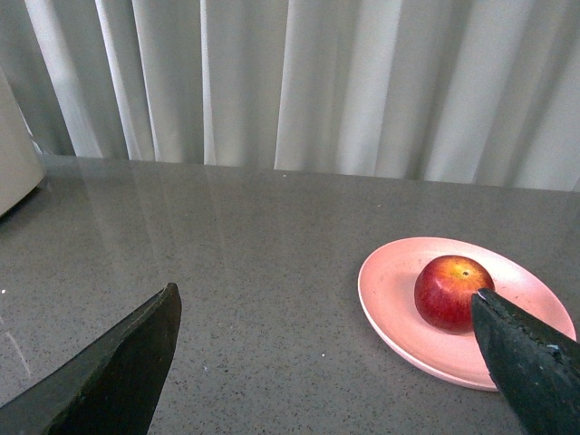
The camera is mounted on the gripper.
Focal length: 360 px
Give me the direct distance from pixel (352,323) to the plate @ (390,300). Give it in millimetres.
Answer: Approximately 58 millimetres.
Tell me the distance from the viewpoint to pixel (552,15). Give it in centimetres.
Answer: Approximately 55.8 centimetres.
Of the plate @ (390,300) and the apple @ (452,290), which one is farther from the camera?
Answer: The plate.
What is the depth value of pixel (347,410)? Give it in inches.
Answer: Approximately 12.5 inches.
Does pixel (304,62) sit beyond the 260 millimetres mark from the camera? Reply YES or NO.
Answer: YES.
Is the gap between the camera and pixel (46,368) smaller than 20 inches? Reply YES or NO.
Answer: YES.
